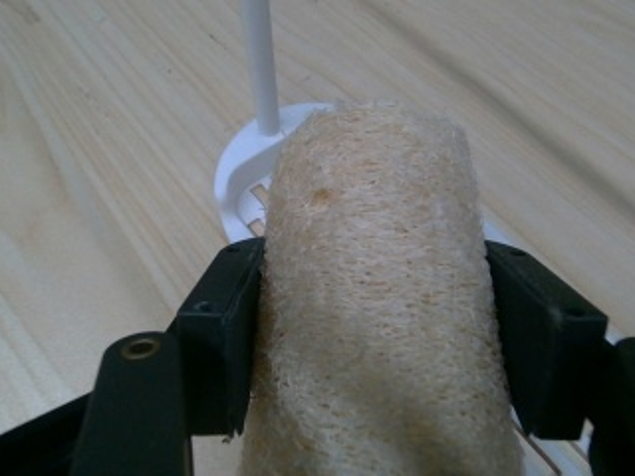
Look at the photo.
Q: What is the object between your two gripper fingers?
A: It is a tan, cylindrical loofah sponge.
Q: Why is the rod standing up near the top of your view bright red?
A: The rod near the top of my view is white, not red.
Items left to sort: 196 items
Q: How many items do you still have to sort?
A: I still have 196 items to sort.
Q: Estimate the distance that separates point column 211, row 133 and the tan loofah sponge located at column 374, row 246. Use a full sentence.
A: In the real scene, point column 211, row 133 and the tan loofah sponge located at column 374, row 246 are separated by 124 mm, point to point.
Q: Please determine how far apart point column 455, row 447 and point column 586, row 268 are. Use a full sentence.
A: distance from point column 455, row 447 to point column 586, row 268 is roughly 122 mm
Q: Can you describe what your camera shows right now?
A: My black gripper fingers are on either side of a tan, rough-textured loofah. Behind it is a white plastic item with slots and an upright rod, all on a light wood-grain surface.
